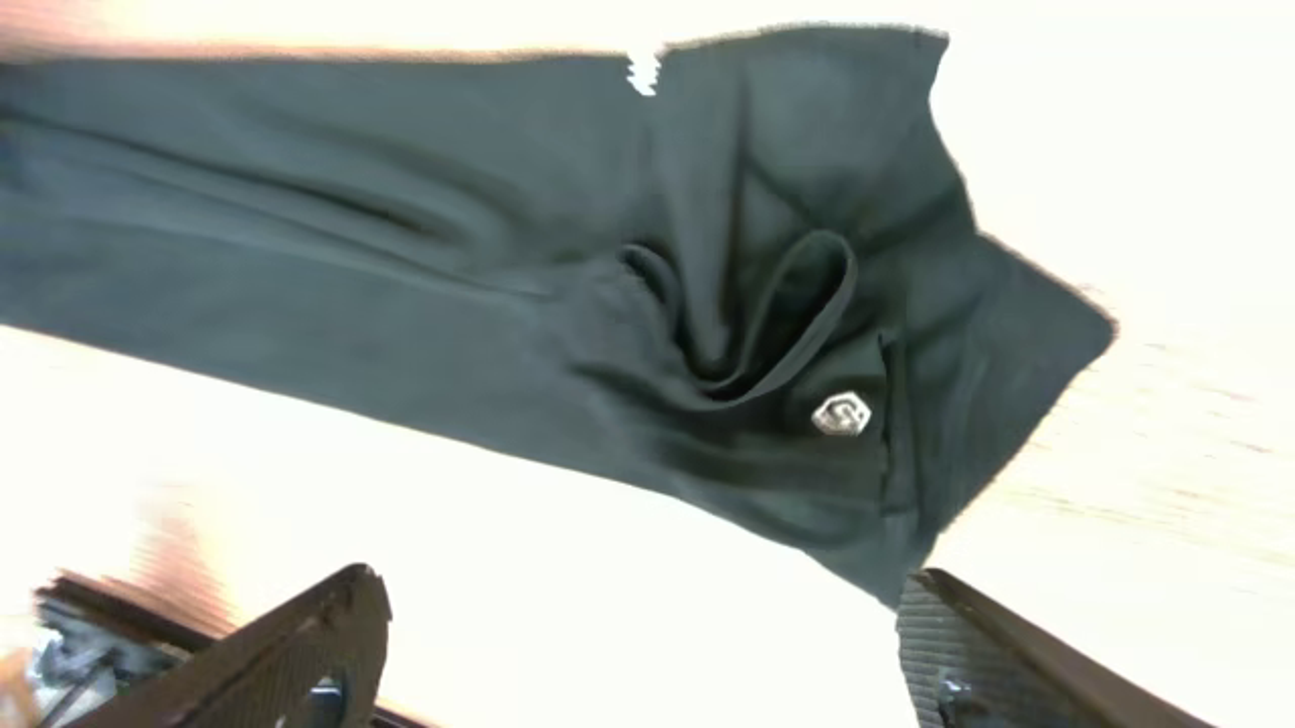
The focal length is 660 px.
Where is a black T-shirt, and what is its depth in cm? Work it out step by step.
Location: (603, 280)
Edge pixels: (90, 60), (1076, 371)
Size in the image = √((1076 - 90)² + (371 - 60)²) = 1034 px
True size ≈ 51.9 cm
Depth = focal length × true size / size in the image = 660 × 51.9 / 1034 = 33.1 cm
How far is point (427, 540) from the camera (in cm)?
39.9
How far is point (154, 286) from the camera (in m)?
0.398
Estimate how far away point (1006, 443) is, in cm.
26.5
